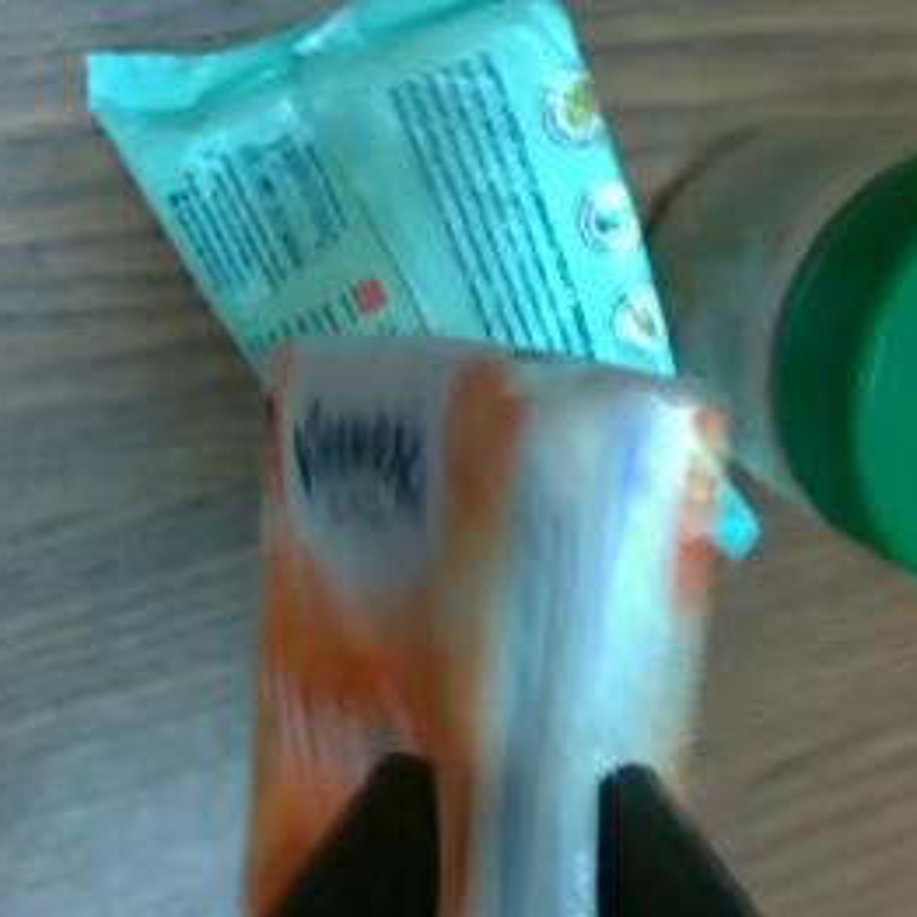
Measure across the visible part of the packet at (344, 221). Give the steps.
Actual span ≈ 7.0 cm
Edge pixels: (184, 259), (613, 159)
Span in the image = √((613 − 184)² + (259 − 159)²) = 441 px
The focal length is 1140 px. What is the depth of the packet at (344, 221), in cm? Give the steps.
Distance from the camera = focal length × actual span / span in the image = 1140 × 7.0 / 441 = 18.1 cm
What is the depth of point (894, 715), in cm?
26.7
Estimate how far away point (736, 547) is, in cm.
23.0
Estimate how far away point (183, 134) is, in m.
0.173
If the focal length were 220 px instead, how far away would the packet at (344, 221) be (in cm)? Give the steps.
Distance from the camera = focal length × actual span / span in the image = 220 × 7.0 / 441 = 3.5 cm
